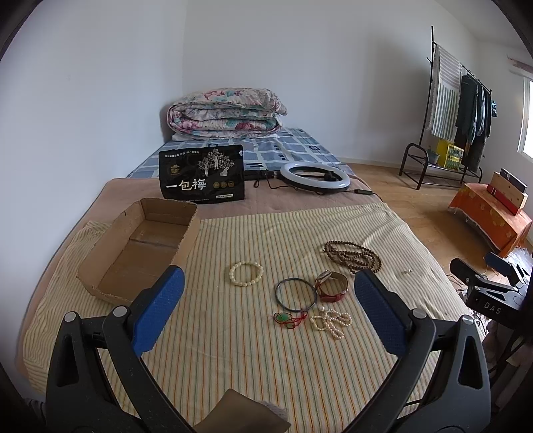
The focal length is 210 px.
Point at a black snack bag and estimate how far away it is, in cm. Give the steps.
Location: (202, 173)
Endpoints: (199, 147), (203, 204)
Span in the image = √((203 - 199)² + (204 - 147)²) = 57 px
True span ≈ 15.5 cm
Distance = focal length · true span / span in the image = 210 · 15.5 / 57 = 57.1 cm
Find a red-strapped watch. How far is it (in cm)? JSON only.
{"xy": [332, 290], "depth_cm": 33.4}
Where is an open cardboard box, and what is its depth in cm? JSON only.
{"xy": [142, 246], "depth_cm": 37.7}
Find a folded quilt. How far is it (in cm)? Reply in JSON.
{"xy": [227, 113], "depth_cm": 115.1}
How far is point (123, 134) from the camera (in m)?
0.681
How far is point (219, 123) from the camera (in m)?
1.172
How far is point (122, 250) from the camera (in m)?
0.360
